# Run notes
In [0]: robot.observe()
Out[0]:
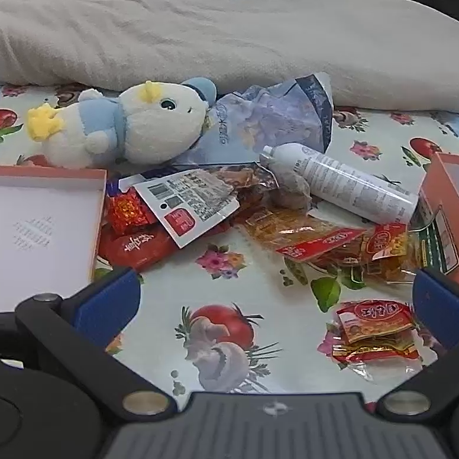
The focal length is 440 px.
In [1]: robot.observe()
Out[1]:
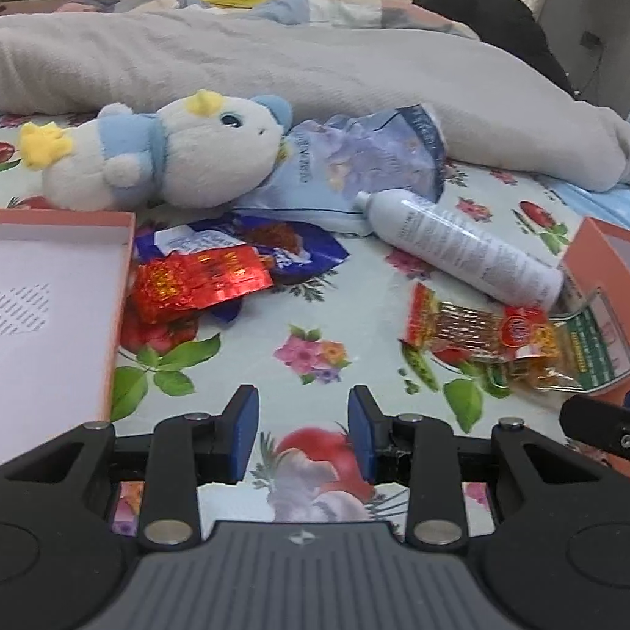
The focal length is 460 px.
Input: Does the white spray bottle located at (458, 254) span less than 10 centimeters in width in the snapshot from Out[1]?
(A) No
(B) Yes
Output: B
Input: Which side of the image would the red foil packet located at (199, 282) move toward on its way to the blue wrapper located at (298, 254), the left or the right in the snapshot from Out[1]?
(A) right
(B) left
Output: A
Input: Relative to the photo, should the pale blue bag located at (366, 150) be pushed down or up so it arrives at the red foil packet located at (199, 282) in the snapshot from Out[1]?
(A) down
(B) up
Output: A
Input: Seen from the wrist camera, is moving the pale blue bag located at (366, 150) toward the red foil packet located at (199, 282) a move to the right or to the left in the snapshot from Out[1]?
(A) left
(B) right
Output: A
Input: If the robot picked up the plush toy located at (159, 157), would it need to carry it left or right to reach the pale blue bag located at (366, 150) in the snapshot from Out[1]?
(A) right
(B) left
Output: A
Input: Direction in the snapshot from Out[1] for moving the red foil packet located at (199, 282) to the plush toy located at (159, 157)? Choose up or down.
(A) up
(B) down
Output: A
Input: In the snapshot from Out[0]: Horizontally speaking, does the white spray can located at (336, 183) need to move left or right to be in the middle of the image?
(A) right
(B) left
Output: B
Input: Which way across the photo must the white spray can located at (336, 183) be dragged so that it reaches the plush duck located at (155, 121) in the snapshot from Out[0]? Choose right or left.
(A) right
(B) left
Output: B
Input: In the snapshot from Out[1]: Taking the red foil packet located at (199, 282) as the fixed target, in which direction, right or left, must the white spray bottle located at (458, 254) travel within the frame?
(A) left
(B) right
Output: A
